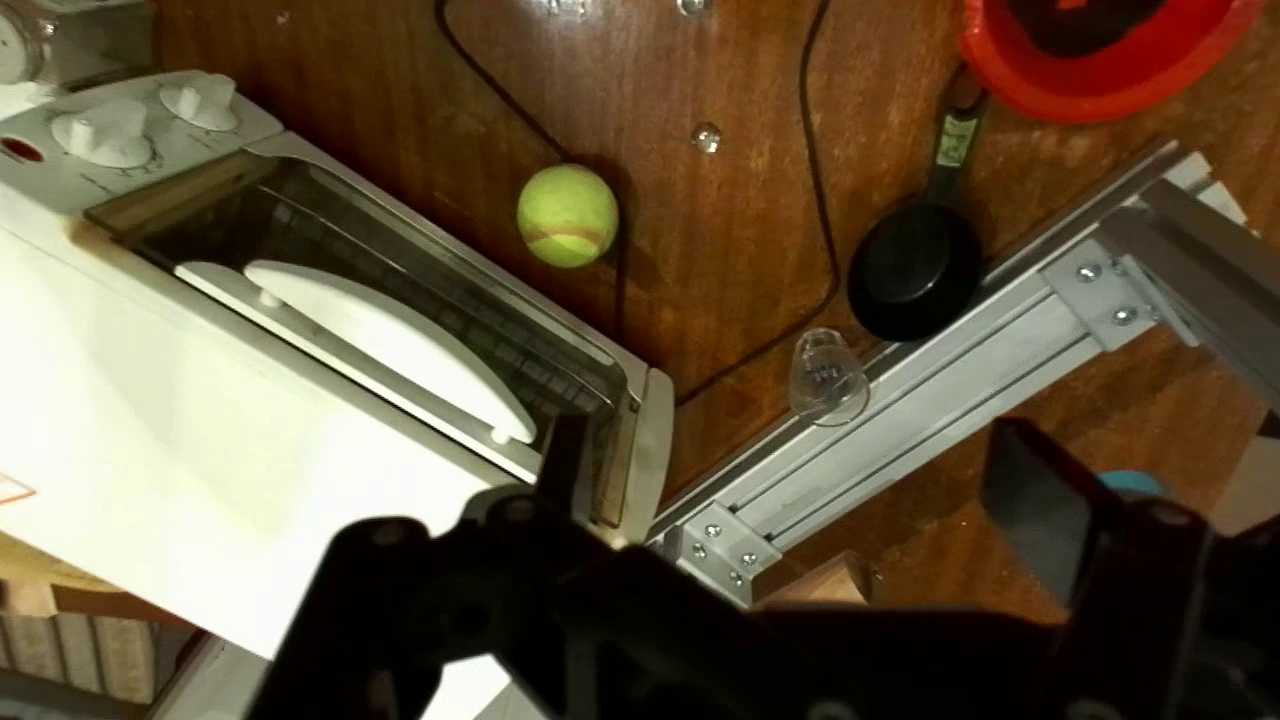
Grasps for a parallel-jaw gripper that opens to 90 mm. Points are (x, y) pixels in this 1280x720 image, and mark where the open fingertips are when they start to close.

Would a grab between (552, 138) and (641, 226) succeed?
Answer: No

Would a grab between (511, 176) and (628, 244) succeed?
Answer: Yes

